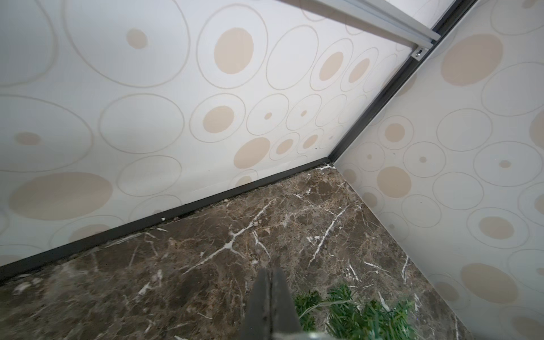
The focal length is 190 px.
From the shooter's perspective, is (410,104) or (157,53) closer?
(157,53)

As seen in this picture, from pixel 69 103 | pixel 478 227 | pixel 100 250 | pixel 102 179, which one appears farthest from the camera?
pixel 478 227

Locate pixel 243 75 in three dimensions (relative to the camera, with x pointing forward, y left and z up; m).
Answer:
(0.295, 0.041, 0.136)

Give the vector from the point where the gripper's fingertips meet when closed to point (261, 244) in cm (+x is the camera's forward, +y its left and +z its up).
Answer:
(35.6, 1.8, -11.6)

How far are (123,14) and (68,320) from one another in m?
0.388

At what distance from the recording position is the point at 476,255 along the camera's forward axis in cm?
53.0

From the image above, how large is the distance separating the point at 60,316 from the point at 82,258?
7.6 cm

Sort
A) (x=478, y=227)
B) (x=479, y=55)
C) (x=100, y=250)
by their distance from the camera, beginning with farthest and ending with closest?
(x=478, y=227) → (x=479, y=55) → (x=100, y=250)

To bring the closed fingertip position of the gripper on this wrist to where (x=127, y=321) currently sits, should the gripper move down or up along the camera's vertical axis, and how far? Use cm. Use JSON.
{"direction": "down", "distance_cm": 17.2}

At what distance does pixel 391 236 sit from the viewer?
0.631 metres

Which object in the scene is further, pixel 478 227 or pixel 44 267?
pixel 478 227

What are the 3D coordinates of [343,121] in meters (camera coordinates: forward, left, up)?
(0.635, -0.248, 0.149)

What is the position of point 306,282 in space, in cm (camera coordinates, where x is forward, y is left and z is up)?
(43.7, -8.4, -24.3)

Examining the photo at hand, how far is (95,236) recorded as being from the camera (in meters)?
0.360

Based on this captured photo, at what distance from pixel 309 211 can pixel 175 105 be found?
438 millimetres

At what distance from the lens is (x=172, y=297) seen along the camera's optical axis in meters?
0.335

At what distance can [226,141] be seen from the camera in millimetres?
393

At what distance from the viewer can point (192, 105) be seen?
286 millimetres

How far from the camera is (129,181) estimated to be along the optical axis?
32.7 centimetres

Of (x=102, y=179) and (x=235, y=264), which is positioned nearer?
(x=102, y=179)

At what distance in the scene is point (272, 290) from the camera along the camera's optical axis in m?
0.077

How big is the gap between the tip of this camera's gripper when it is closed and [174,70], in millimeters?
245

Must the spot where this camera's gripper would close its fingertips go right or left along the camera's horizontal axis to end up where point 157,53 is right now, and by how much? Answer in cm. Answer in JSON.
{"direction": "left", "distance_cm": 12.5}

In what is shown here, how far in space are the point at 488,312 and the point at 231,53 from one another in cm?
89.7

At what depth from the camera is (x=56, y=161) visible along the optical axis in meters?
0.239

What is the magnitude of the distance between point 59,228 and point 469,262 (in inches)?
37.98

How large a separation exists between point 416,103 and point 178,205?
71.4 centimetres
